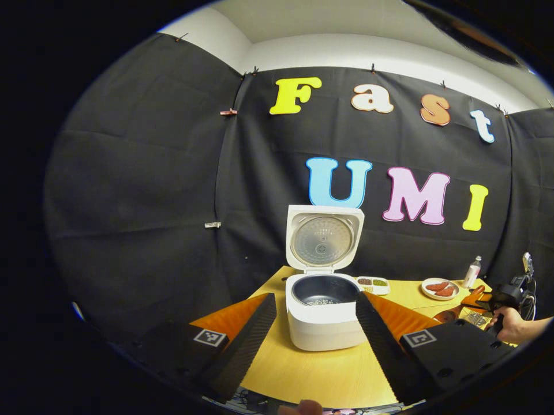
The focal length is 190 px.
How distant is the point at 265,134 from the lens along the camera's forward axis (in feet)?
3.062

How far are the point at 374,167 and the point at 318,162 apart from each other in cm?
27.9

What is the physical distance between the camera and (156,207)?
2.201 feet

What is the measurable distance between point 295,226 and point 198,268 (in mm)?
674

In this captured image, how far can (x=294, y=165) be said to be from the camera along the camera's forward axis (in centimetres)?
90.9

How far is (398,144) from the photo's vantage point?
716 mm

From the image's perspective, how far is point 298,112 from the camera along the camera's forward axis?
34.02 inches

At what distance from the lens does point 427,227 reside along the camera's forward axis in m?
0.682

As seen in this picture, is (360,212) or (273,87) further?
(273,87)

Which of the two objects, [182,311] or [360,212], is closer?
[360,212]

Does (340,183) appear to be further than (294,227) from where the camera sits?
Yes

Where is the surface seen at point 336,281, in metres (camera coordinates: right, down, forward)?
(0.194, 0.289, 0.559)

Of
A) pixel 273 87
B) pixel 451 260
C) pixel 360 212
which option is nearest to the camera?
pixel 360 212

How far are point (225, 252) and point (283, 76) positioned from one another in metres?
1.249

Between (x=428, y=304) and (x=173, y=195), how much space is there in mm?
1227

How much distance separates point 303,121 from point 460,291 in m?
1.281

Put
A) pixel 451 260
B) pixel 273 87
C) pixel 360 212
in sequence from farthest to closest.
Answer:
pixel 273 87 > pixel 451 260 > pixel 360 212

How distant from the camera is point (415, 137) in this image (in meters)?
0.666

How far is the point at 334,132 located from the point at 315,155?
0.558ft

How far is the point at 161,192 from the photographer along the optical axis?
0.693m

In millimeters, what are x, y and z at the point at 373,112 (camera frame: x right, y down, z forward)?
(468, -571, 740)

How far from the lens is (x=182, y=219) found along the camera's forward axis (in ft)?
2.655

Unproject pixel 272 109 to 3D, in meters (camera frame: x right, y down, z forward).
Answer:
(-0.055, -0.622, 0.903)
